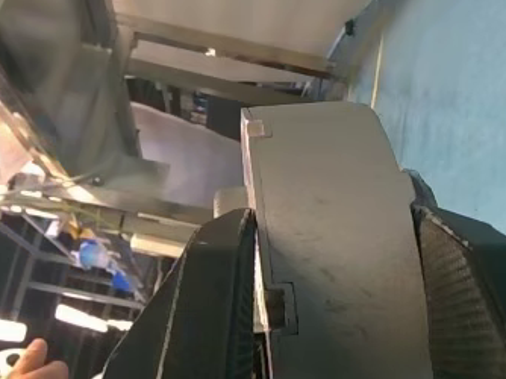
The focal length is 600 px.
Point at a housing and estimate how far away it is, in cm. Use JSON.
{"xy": [335, 282], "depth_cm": 9.1}
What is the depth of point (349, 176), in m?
0.102
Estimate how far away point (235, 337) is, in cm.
6.9
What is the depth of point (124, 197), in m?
1.014
